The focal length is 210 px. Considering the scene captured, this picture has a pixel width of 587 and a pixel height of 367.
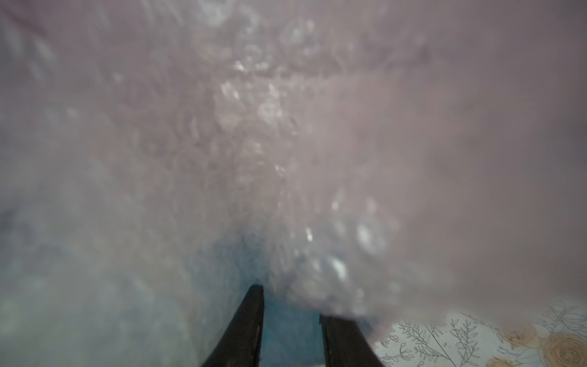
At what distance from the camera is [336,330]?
2.66 inches

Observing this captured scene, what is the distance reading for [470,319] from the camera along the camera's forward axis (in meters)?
0.210

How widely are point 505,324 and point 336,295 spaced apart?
0.190 metres

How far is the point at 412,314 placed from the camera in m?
0.225

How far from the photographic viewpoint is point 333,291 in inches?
5.95

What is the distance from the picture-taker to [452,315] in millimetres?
214

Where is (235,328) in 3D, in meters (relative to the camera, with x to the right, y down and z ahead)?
(-0.018, 0.046, 0.068)

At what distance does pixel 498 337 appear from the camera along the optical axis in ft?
0.671

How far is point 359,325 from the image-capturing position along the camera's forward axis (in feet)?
0.540

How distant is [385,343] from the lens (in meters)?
0.235

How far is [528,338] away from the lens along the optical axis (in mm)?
198

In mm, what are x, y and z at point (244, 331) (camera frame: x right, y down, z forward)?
(-15, 46, 68)

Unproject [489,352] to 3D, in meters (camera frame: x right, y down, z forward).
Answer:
(0.201, 0.162, 0.207)

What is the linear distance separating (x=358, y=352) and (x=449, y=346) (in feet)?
0.810

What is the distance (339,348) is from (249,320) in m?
0.031
